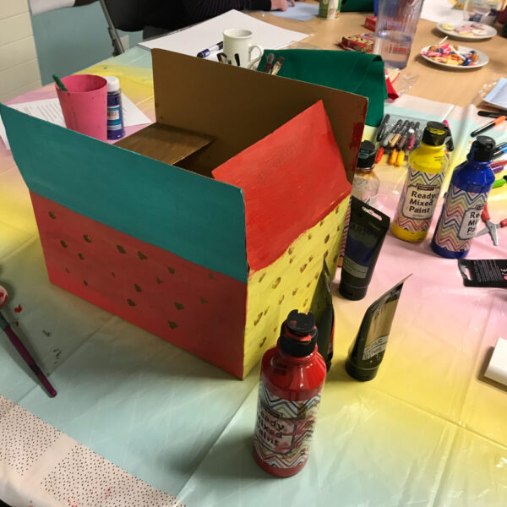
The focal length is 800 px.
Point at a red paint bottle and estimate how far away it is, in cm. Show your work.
Location: (289, 398)
Edge pixels: (277, 476), (302, 313)
Apparent size = sqrt((302 - 277)^2 + (476 - 313)^2) = 165 px
Actual size ≈ 18.0 cm
Distance from the camera = focal length * actual size / apparent size = 800 * 18.0 / 165 = 87.3 cm
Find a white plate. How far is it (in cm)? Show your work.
Location: (462, 50)
Edge pixels: (421, 56), (488, 60)
Apparent size = sqrt((488 - 421)^2 + (60 - 56)^2) = 67 px
Actual size ≈ 16.2 cm
Distance from the camera = focal length * actual size / apparent size = 800 * 16.2 / 67 = 193.4 cm
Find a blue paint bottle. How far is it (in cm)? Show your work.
Location: (465, 201)
Edge pixels: (446, 257), (487, 136)
Apparent size = sqrt((487 - 446)^2 + (257 - 136)^2) = 128 px
Actual size ≈ 18.5 cm
Distance from the camera = focal length * actual size / apparent size = 800 * 18.5 / 128 = 115.6 cm
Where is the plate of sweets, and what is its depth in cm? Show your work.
Location: (455, 57)
Edge pixels: (421, 52), (488, 61)
Apparent size = sqrt((488 - 421)^2 + (61 - 52)^2) = 68 px
Actual size ≈ 16.3 cm
Distance from the camera = focal length * actual size / apparent size = 800 * 16.3 / 68 = 191.8 cm
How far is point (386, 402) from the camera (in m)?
1.003
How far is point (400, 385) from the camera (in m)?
1.025
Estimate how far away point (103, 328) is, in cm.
107.4
